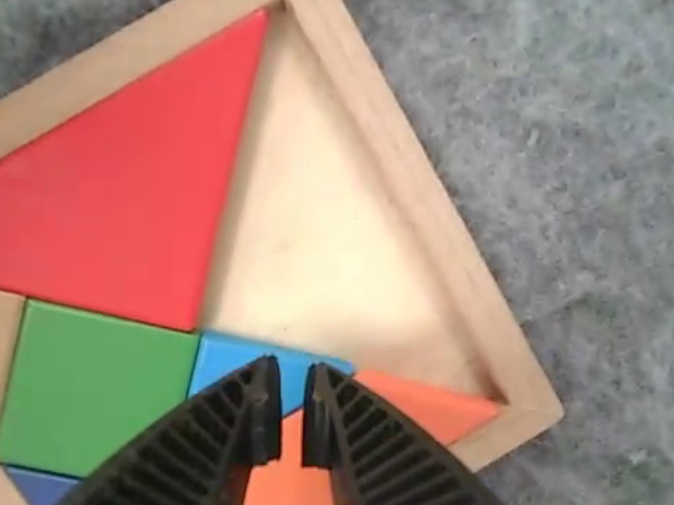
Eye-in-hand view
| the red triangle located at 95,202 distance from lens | 138 mm |
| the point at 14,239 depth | 136 mm |
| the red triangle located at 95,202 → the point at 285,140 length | 43 mm |
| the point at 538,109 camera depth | 158 mm |
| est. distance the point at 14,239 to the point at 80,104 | 31 mm |
